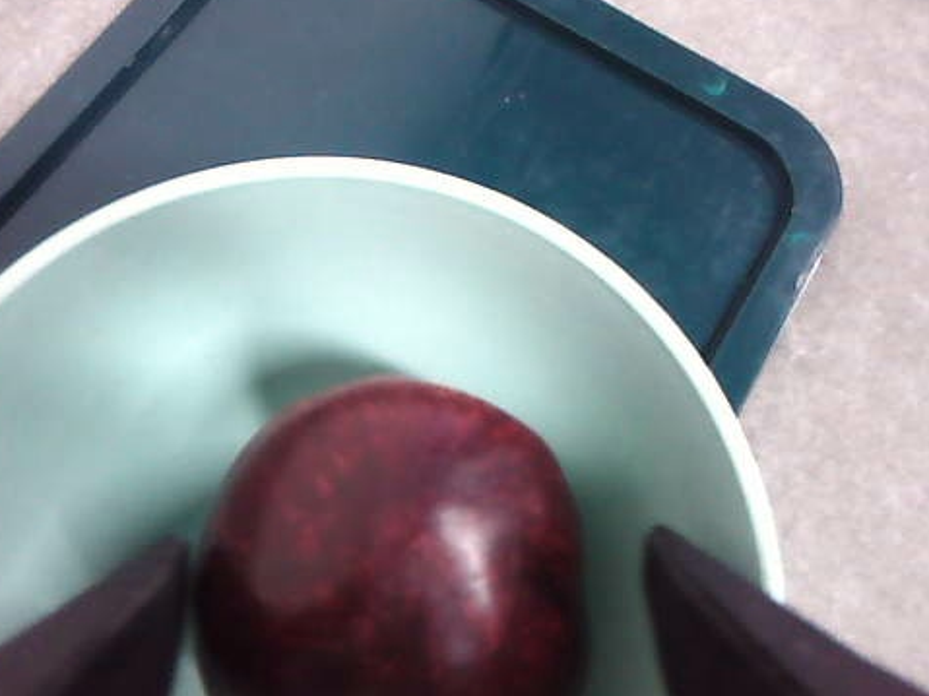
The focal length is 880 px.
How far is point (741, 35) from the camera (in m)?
0.224
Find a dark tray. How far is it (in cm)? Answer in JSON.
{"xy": [365, 55], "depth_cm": 21.1}
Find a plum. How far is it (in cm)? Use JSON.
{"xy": [388, 603], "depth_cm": 10.5}
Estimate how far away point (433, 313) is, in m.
0.159
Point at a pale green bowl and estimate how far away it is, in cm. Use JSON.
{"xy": [39, 382], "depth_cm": 14.1}
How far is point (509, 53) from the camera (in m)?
0.214
